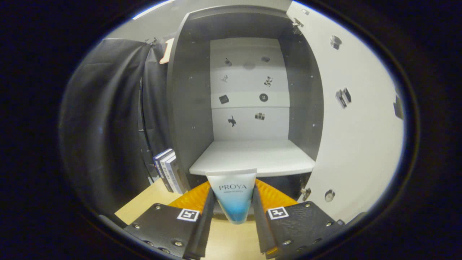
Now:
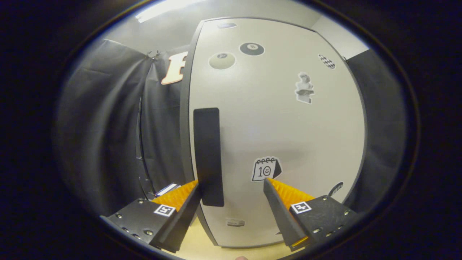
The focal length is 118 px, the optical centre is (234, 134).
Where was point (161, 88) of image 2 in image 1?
[160, 67]
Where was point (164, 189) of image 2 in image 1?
[161, 153]
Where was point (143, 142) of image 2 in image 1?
[145, 115]
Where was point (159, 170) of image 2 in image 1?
[158, 138]
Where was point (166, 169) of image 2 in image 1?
[165, 137]
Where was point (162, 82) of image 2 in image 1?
[160, 62]
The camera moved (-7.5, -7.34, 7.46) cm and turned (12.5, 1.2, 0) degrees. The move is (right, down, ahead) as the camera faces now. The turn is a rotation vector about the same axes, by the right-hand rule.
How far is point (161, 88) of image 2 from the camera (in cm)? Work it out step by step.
In image 1: (160, 67)
Lens distortion: too large to triangulate
Depth by eye ≈ 64.2 cm
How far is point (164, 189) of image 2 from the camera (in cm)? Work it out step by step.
In image 1: (161, 153)
Lens distortion: too large to triangulate
Depth by eye ≈ 44.3 cm
